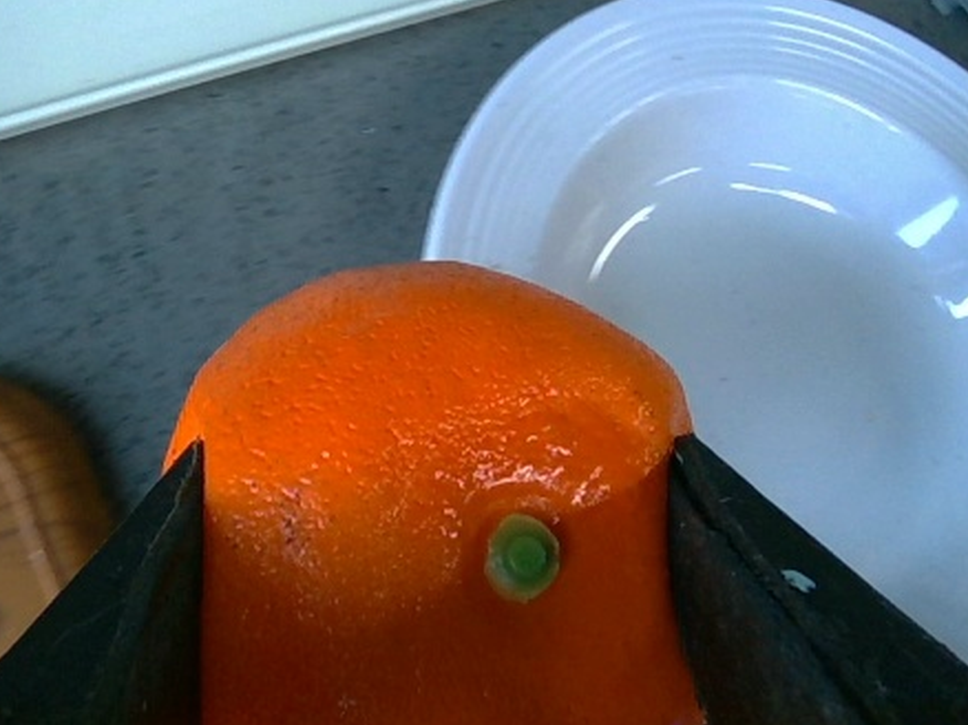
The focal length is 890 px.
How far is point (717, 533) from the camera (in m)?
0.09
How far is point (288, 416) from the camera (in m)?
0.09
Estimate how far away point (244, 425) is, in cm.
9.2
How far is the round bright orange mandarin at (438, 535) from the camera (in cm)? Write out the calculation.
Physical size: about 4.8 cm
Edge pixels: (205, 545), (667, 526)
Apparent size = sqrt((667 - 205)^2 + (545 - 526)^2) = 462 px
Distance = focal length * physical size / apparent size = 890 * 4.8 / 462 = 9.2 cm
